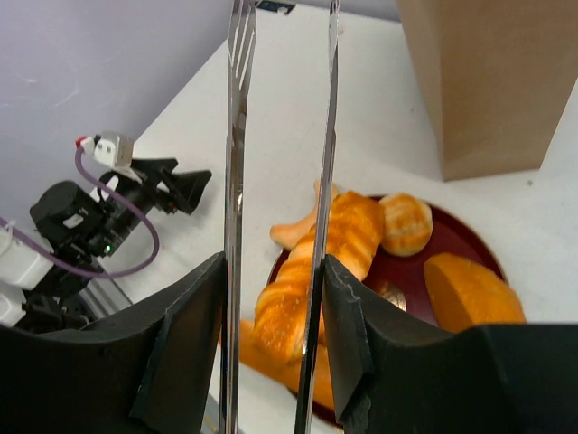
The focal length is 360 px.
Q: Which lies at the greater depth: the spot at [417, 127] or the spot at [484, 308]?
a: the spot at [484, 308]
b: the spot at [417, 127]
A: b: the spot at [417, 127]
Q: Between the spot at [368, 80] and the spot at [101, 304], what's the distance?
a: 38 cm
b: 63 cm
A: b: 63 cm
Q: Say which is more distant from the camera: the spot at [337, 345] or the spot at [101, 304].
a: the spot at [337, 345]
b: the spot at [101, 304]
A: b: the spot at [101, 304]
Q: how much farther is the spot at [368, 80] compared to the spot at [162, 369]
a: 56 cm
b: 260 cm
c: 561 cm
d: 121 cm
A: a: 56 cm
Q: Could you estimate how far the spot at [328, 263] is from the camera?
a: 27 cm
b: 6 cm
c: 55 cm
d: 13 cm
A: d: 13 cm
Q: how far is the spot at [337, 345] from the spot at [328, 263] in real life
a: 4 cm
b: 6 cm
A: a: 4 cm
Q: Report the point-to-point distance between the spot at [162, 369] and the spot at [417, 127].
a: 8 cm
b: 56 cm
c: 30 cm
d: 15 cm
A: b: 56 cm
